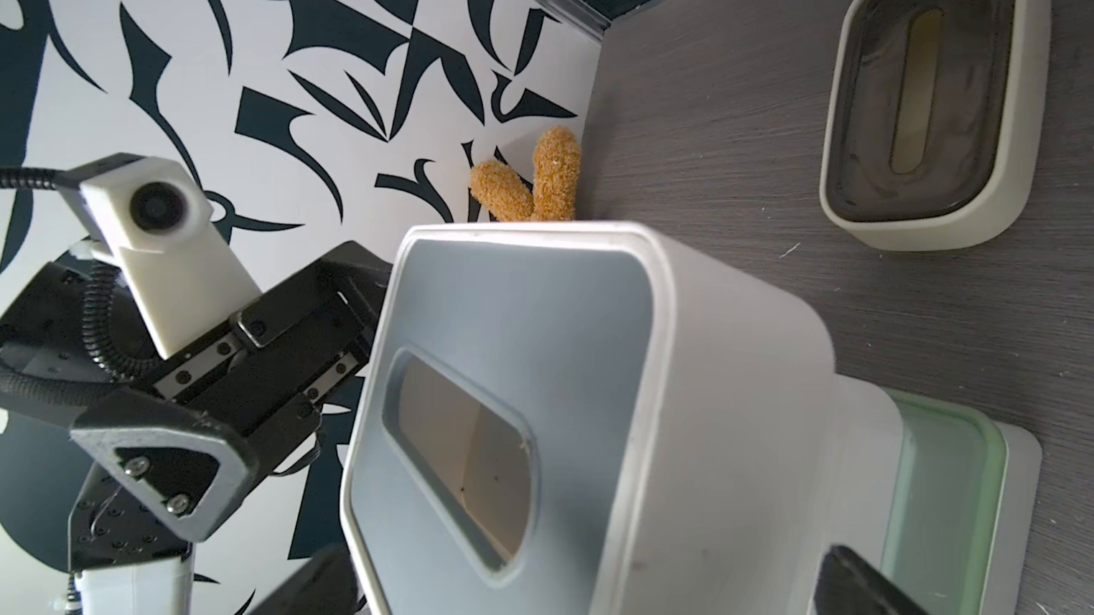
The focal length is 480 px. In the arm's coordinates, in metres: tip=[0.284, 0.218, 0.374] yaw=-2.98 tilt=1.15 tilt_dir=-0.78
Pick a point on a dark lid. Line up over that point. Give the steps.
Dark lid: pixel (927, 57)
Going straight down, the gripper lands at: (1058, 523)
Gap right in the picture ≈ 0.017 m (as if seen from straight overhead; perspective puts the point's pixel left of the landing spot)
Gap up in the picture ≈ 0.287 m
Picture right, in the arm's axes = (cos(yaw), sin(yaw)) = (cos(-2.98), sin(-2.98)) = (-0.987, -0.161)
Picture up, in the arm's axes = (-sin(yaw), cos(yaw)) = (0.161, -0.987)
Move = gap right * picture right + gap up * picture up = 0.017 * (-0.987, -0.161) + 0.287 * (0.161, -0.987) = (0.029, -0.286) m
New position = tip + move = (0.284, 0.218) + (0.029, -0.286) = (0.313, -0.068) m
Length of the move = sqrt(0.029^2 + (-0.286)^2) = 0.287 m
Already lined up (within 0.02 m)? 0.287 >= 0.02, so no
